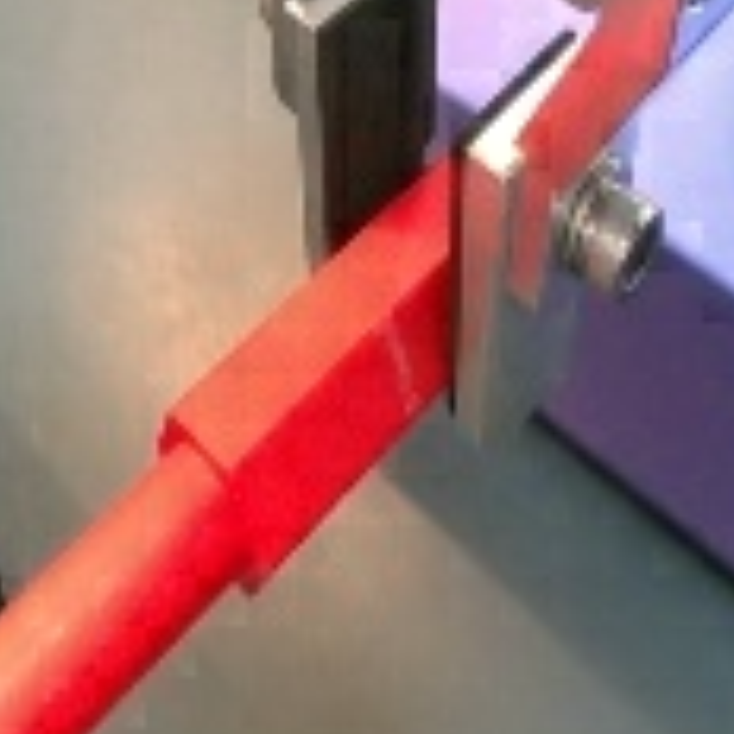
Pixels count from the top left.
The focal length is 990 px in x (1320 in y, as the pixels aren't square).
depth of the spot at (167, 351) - 25.1 cm
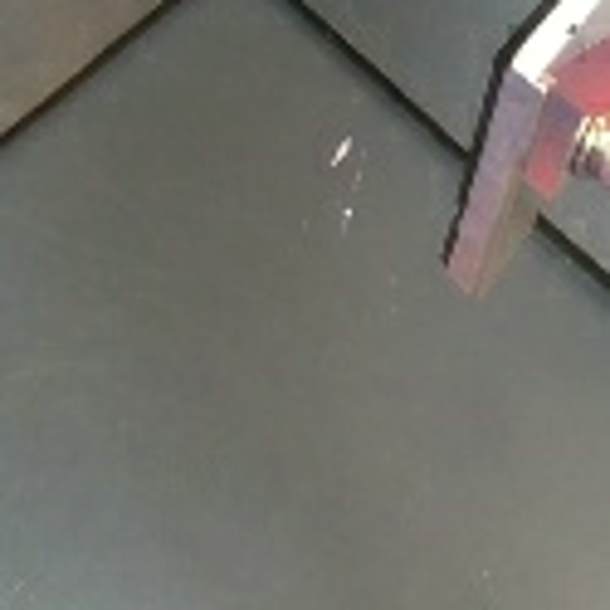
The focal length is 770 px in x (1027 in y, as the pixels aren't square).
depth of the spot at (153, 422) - 30.6 cm
